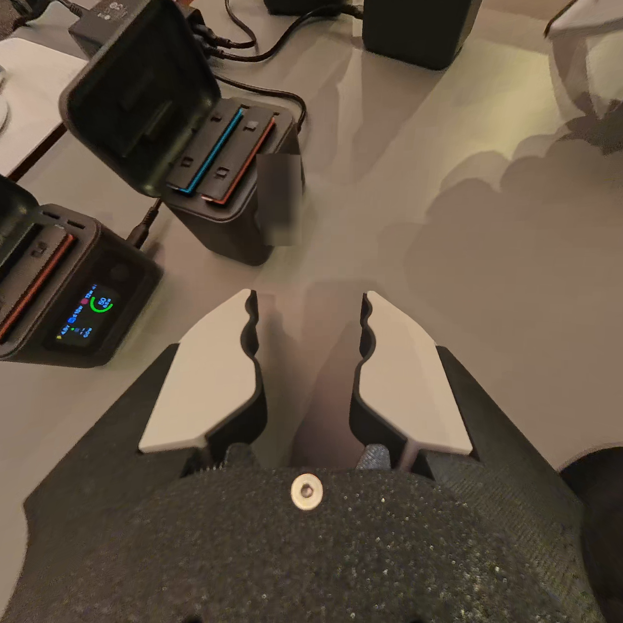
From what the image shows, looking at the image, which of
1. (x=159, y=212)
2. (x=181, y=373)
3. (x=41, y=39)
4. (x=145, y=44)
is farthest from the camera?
(x=41, y=39)

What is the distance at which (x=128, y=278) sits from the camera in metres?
0.152

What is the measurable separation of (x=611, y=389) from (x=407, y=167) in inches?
6.54

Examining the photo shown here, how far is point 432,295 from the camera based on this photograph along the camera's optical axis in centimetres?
15.1

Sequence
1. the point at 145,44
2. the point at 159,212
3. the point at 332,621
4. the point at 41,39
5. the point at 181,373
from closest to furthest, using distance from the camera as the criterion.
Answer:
the point at 332,621 → the point at 181,373 → the point at 145,44 → the point at 159,212 → the point at 41,39

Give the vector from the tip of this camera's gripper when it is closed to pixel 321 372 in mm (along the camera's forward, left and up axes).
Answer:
(1, -7, -43)

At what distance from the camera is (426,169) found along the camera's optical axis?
17.6cm

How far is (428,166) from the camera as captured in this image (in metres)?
0.176

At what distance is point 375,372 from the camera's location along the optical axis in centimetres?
8.0

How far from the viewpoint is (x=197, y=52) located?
0.131 m

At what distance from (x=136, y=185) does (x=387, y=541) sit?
16.4 cm

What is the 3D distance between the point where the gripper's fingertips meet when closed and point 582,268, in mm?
152

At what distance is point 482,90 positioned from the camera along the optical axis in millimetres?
190

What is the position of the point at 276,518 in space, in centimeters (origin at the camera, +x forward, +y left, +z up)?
(4.6, 0.6, -3.6)

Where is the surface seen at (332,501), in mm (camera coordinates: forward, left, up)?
(48, -4, -35)

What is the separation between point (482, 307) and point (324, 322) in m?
0.088

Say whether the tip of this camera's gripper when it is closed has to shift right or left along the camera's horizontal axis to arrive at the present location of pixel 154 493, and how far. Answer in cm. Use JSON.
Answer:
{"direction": "left", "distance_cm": 3.0}

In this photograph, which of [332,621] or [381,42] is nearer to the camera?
[332,621]

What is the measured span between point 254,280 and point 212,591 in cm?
14.4

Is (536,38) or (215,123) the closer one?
(215,123)

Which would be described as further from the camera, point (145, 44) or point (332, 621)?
point (145, 44)

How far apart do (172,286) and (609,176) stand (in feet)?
0.921

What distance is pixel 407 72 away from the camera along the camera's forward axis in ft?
0.668

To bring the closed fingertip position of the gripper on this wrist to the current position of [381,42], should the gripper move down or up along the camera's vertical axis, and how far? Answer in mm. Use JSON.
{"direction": "up", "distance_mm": 199}

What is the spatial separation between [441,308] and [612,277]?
9.1 centimetres

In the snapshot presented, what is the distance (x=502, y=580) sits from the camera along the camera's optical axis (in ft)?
0.130

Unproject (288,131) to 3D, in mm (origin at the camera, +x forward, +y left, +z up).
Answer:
(135, 12, 93)
